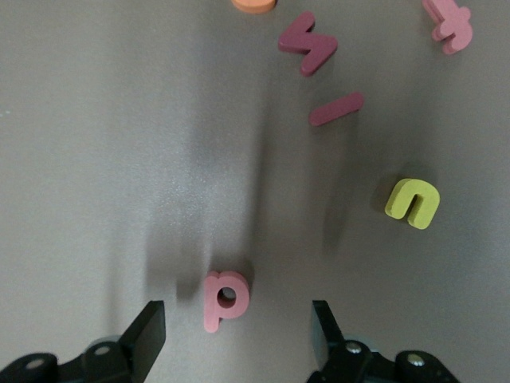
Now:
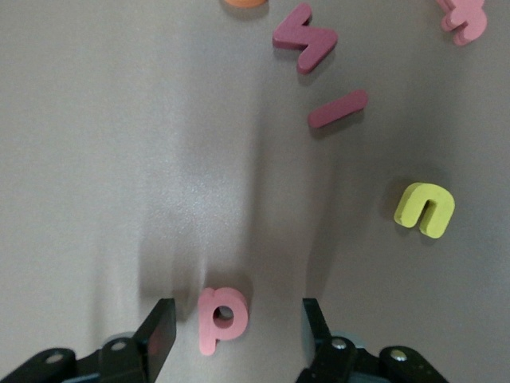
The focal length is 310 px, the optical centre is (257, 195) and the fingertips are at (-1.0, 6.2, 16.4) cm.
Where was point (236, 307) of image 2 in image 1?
[238, 289]
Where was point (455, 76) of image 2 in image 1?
[443, 82]
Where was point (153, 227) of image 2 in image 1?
[163, 214]
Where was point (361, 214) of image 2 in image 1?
[355, 206]
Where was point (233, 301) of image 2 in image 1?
[236, 283]
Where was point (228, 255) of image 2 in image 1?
[232, 241]
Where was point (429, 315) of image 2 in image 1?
[414, 300]
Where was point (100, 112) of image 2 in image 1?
[116, 106]
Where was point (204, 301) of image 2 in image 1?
[209, 282]
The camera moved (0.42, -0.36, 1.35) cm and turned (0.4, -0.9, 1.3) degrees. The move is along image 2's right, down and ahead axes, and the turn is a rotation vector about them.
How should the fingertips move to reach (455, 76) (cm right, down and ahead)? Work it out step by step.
Match in image 1: (443, 82)
Lens distortion: small
Without the rotation = (443, 82) rotated by (-0.4, 0.9, -1.3) degrees = (447, 79)
Disparity in x = 447 − 455 = -8 px, too small to triangulate
Depth by eye ≈ 14.9 cm
Right of the camera = (x − centre x) × depth / focal length = (455 − 257) × 14.9 / 310 = 9.5 cm
Down from the camera = (y − centre y) × depth / focal length = (76 − 195) × 14.9 / 310 = -5.7 cm
From the fingertips = (right, down, depth) − fingertips = (9.5, -5.7, 14.9) − (-1.0, 6.2, 16.4) = (10.5, -11.9, -1.5) cm
Between the fingers? no
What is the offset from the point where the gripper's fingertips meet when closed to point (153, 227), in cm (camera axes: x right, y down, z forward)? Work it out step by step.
Match in image 1: (163, 214)
Lens distortion: small
Without the rotation = (163, 214) rotated by (-0.4, 0.9, -1.3) degrees = (169, 218)
Disparity in x = 169 − 153 = 16 px
Pixels from centre = 169 − 257 = -88 px
Depth = (focal length × move right − pixels from centre × move ahead) / disparity = (310 × 0.42 − (-88) × 1.35) / 16 = (130.2 − (-118.8)) / 16 = 249 / 16 = 15.6 cm
Right of the camera = (x − centre x) × depth / focal length = (153 − 257) × 15.6 / 310 = -5.2 cm
Down from the camera = (y − centre y) × depth / focal length = (227 − 195) × 15.6 / 310 = 1.6 cm
From the fingertips = (right, down, depth) − fingertips = (-5.2, 1.6, 15.6) − (-1.0, 6.2, 16.4) = (-4.2, -4.6, -0.8) cm
Between the fingers? no
